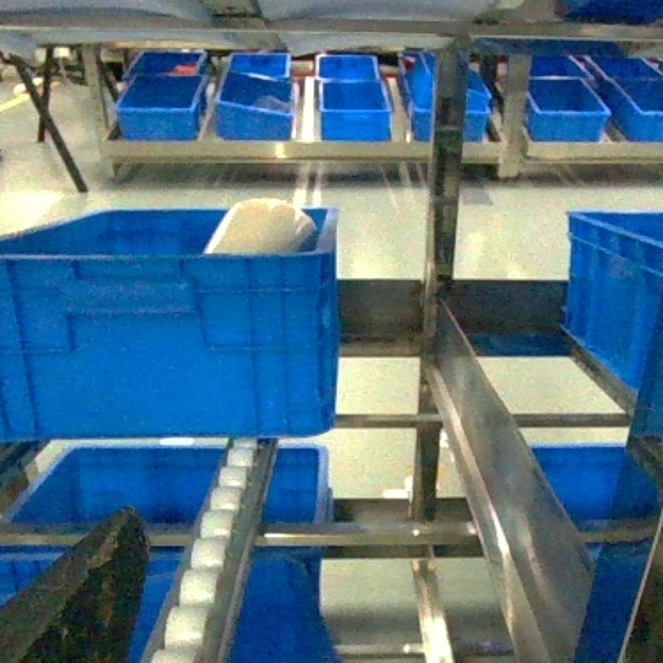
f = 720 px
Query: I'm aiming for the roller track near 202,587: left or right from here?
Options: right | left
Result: left
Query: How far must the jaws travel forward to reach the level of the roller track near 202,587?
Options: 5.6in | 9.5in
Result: 9.5in
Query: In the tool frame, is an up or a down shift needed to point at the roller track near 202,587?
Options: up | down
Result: down
